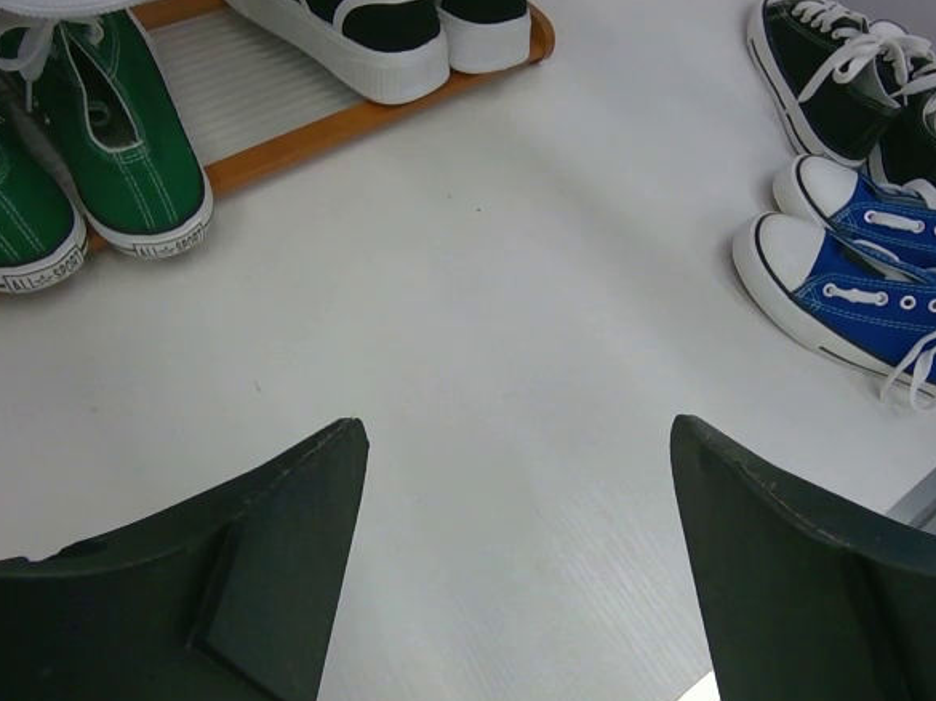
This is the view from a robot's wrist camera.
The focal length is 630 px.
- How distant is the blue shoe seen at (925, 328) from the gripper fingertips?
[A] 40.3 cm [B] 13.9 cm [C] 23.6 cm
- [A]
